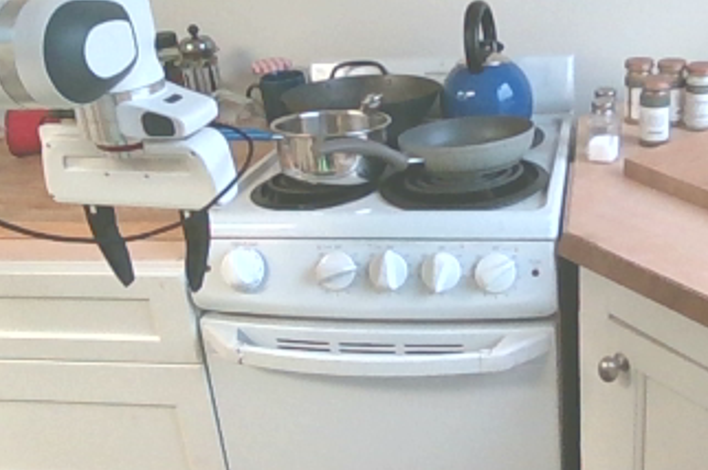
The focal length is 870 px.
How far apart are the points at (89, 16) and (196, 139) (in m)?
0.154
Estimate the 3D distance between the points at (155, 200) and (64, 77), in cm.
18.9
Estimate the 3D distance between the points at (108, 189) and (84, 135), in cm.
6.9
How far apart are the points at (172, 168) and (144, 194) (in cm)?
4.7
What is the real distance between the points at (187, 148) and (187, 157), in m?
0.013
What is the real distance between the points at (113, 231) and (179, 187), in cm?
11.3
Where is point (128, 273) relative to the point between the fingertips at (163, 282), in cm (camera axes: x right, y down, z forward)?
-3.9, -0.9, 0.6
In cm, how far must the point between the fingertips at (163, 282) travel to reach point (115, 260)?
5.4
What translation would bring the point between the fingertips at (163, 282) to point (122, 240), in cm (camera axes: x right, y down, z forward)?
-4.1, -4.4, -0.7
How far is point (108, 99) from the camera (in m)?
0.789
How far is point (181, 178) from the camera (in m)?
0.830
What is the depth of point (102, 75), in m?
0.716
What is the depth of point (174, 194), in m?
0.839
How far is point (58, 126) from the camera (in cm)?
86.6
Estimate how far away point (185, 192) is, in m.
0.834
